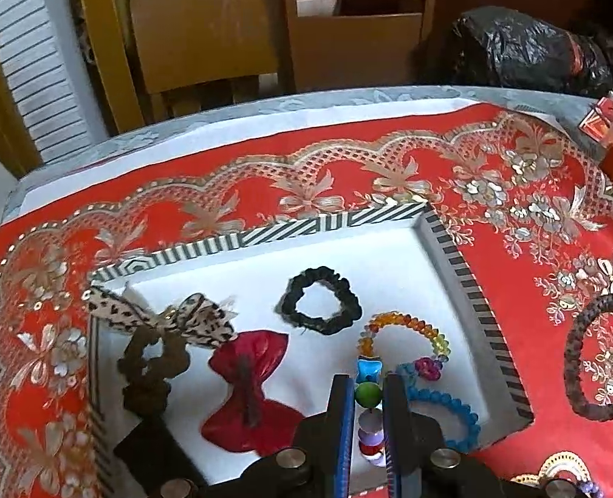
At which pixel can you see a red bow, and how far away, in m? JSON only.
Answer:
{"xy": [248, 399], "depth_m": 0.258}

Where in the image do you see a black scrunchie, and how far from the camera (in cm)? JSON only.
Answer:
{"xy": [318, 302], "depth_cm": 32.3}

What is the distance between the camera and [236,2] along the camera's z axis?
72.7cm

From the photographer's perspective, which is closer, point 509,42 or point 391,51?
point 509,42

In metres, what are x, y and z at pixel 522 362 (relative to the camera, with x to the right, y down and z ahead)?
(0.191, 0.100, 0.281)

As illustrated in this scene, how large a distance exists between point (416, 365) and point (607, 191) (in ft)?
1.16

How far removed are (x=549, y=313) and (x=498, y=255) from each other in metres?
0.08

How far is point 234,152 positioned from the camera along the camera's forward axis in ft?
1.50

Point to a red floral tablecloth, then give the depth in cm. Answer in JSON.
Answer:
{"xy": [552, 223], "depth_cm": 38.2}

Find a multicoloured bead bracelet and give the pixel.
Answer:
(370, 411)

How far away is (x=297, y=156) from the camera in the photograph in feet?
1.46

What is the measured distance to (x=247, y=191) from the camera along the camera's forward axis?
0.41 meters

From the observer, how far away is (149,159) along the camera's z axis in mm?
462

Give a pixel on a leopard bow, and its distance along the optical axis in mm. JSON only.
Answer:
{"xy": [169, 317], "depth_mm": 302}

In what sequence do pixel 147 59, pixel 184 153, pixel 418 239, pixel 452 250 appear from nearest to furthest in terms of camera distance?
pixel 452 250 < pixel 418 239 < pixel 184 153 < pixel 147 59

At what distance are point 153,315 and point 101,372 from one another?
6.9 cm

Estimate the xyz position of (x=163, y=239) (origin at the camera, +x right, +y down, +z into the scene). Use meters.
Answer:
(-0.153, -0.013, 0.376)

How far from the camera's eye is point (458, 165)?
0.44 m

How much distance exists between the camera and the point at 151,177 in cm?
43.9

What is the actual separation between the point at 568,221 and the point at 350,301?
0.31 m

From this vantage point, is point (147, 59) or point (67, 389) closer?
point (67, 389)

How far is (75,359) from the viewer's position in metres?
0.30
